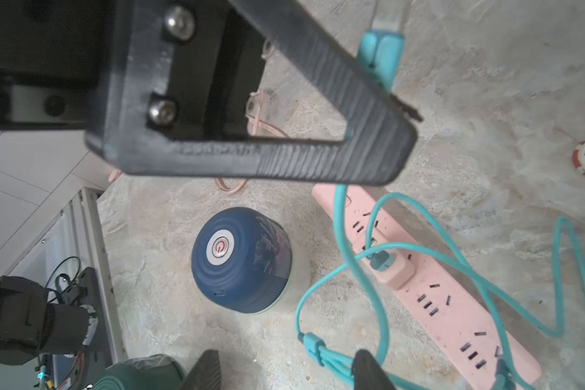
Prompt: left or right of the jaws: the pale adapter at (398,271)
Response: right

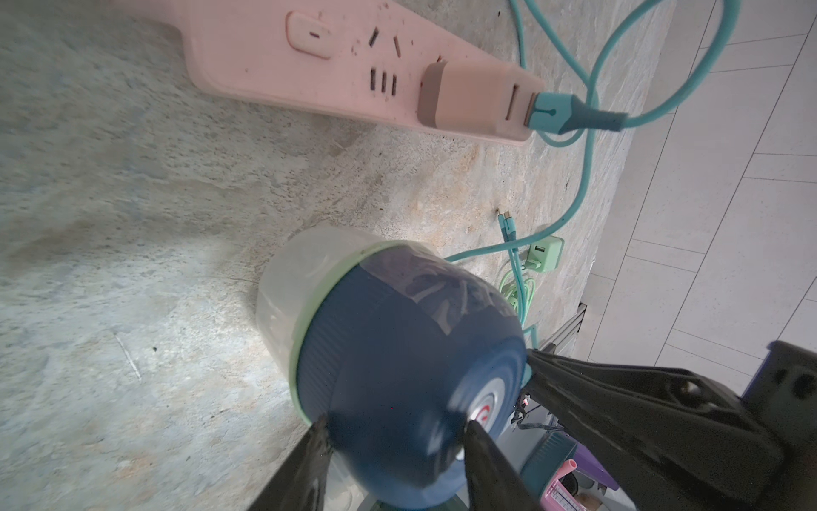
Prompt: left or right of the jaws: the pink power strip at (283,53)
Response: left

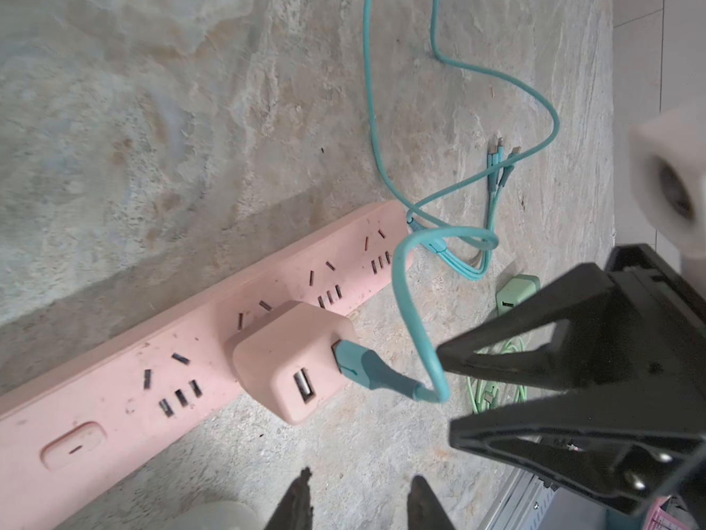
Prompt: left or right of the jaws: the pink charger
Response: left

